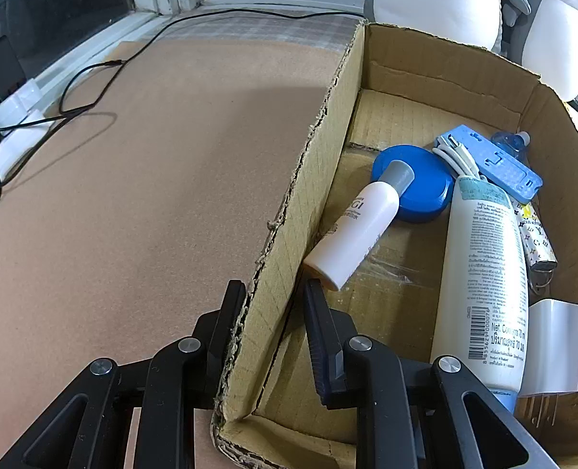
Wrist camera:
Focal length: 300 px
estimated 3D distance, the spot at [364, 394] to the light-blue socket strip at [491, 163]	166 mm.
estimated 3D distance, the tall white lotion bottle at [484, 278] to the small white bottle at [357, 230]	61 mm.
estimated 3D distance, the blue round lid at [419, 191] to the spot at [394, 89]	121 mm.
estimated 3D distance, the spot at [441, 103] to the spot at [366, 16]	187 mm.
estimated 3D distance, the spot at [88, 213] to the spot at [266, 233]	124 mm.
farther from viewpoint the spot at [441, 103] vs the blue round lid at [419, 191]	The spot at [441, 103].
